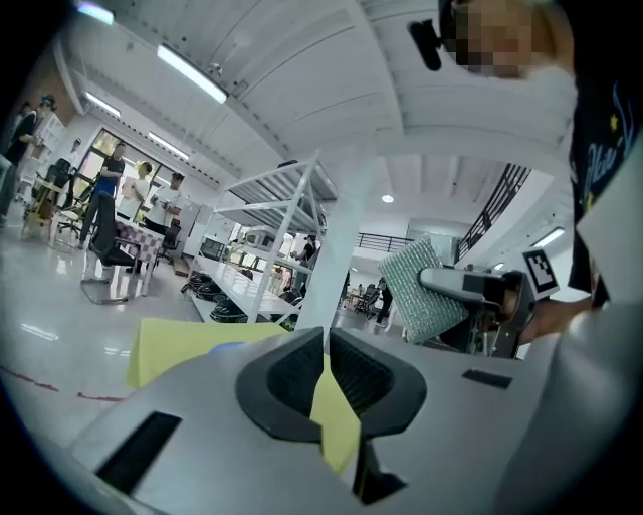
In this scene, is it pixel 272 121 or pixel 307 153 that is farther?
pixel 307 153

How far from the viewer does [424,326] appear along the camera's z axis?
167 millimetres

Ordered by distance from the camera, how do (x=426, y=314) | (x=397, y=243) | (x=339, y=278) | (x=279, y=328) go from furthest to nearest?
(x=397, y=243), (x=339, y=278), (x=279, y=328), (x=426, y=314)

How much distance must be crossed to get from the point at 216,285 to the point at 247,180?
4.980ft

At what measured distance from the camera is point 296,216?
1.402 m

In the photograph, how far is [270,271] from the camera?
101.3cm

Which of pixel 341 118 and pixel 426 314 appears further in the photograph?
pixel 341 118

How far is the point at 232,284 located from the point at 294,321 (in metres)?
0.783

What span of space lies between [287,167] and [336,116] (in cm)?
112.9

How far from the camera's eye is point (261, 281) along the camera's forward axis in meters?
0.994

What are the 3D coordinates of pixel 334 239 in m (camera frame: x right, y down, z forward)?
(0.090, -0.140, 1.384)

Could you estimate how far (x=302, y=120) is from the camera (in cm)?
175.6

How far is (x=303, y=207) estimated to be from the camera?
4.567 feet

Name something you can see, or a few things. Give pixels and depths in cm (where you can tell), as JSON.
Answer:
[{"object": "scrubber", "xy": [419, 289], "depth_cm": 17.8}, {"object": "yellow cloth", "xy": [190, 346]}]

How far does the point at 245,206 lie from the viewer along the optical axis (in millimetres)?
1513

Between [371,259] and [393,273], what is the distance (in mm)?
7537

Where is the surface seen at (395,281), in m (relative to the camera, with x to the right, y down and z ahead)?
(0.101, 0.037, 0.202)

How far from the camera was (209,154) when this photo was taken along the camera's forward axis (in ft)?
9.224
